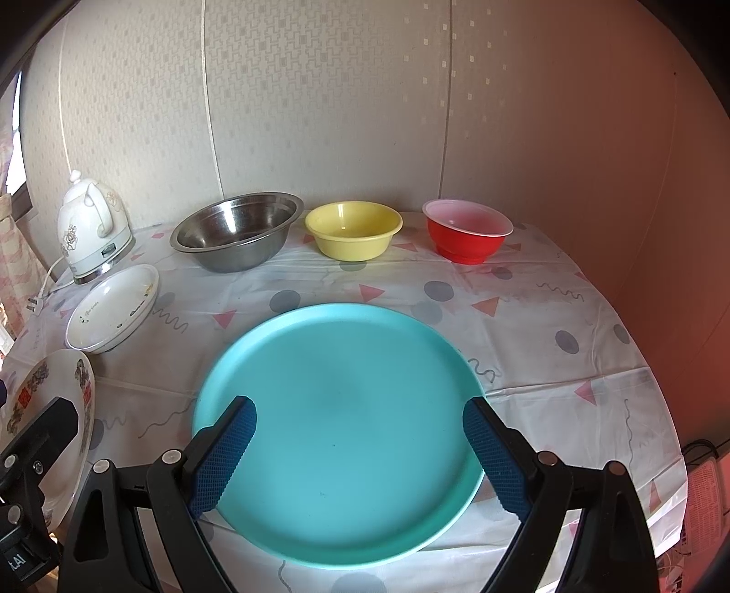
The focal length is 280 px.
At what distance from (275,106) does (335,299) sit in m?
0.339

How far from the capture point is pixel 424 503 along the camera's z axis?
0.447ft

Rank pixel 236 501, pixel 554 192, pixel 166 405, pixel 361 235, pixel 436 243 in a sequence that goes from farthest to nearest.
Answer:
1. pixel 554 192
2. pixel 361 235
3. pixel 436 243
4. pixel 166 405
5. pixel 236 501

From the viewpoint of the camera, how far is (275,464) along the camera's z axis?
0.502ft

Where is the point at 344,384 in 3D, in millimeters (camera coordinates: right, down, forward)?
(-11, 48, 198)

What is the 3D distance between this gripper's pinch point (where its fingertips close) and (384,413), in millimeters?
62

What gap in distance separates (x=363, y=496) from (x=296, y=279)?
0.728ft

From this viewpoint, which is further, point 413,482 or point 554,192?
point 554,192

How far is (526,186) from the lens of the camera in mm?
438

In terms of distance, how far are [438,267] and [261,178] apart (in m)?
0.334

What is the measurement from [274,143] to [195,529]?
19.07 inches

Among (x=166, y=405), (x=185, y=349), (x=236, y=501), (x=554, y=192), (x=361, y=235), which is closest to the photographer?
(x=236, y=501)

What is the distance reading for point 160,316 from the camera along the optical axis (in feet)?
0.818

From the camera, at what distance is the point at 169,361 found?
209 mm

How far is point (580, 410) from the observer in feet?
0.565

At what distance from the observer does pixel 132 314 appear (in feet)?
0.818

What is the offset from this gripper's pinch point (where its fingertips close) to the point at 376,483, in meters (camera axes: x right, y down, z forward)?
(0.009, 0.062, 0.018)

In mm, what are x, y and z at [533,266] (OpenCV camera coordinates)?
(232, -70, 318)

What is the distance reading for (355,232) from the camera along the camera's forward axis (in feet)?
1.181

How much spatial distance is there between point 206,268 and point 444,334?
0.289 m

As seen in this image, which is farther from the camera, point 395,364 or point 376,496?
point 395,364

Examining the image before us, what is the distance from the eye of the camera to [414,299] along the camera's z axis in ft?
0.878

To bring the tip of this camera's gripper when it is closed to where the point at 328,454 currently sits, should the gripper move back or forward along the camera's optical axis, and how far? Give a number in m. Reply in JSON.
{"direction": "forward", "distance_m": 0.031}

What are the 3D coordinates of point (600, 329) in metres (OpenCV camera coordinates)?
(0.280, 0.013, 0.237)

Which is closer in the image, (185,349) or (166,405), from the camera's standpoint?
(166,405)

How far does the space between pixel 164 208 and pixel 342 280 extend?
42.6cm

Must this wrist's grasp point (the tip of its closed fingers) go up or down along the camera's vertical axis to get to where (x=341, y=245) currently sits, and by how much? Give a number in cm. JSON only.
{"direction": "up", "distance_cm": 11.4}
